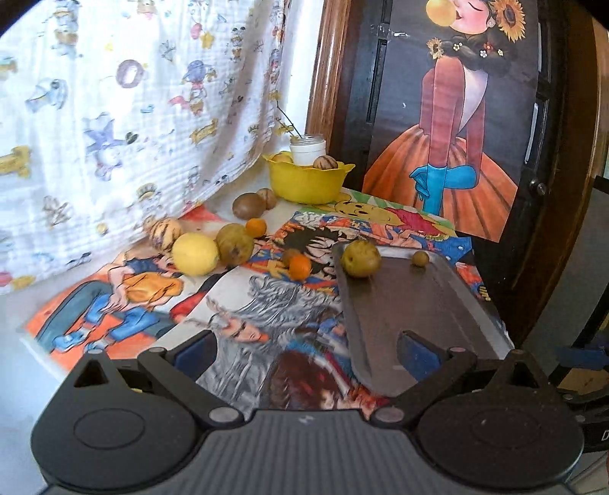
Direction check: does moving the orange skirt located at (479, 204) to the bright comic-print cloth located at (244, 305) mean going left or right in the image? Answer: left
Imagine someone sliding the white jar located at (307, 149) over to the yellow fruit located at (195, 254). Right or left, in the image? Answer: left
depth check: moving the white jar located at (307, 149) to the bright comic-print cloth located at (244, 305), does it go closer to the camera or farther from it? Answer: closer
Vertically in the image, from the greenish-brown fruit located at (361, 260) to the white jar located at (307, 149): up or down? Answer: up
